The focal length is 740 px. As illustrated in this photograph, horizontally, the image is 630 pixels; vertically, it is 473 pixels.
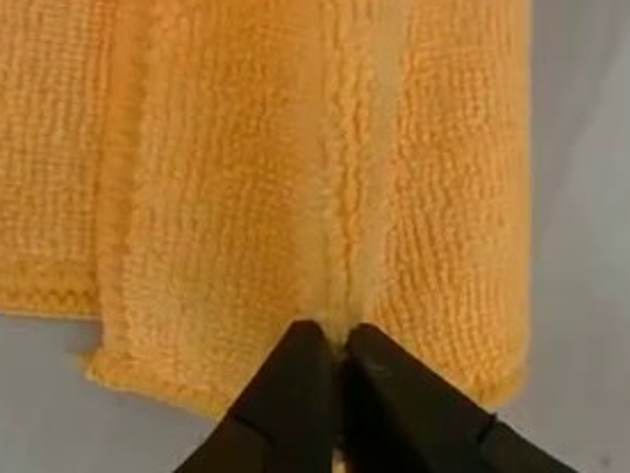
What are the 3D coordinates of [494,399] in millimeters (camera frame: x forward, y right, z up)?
(137, 33, -30)

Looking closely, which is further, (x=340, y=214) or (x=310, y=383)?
(x=340, y=214)

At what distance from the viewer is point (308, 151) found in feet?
0.390

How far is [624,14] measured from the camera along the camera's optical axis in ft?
0.523

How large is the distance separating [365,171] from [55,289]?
5.5 cm

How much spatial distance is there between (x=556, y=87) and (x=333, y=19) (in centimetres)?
5.9

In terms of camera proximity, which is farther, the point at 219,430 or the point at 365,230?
the point at 365,230

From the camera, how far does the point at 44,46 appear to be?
0.398 ft

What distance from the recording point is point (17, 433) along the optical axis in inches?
4.73

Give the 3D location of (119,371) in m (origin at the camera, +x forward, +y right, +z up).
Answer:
(0.123, -0.033, -0.023)

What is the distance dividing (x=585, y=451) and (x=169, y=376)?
0.092 metres

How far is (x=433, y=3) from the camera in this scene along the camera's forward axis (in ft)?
0.425

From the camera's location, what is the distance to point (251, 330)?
0.122 m

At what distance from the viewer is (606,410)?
0.527 ft

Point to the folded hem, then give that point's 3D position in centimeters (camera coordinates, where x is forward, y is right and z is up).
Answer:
[342, 276], at (11.8, 0.4, -0.6)

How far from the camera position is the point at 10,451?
0.393 feet

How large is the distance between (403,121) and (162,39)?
0.043 m
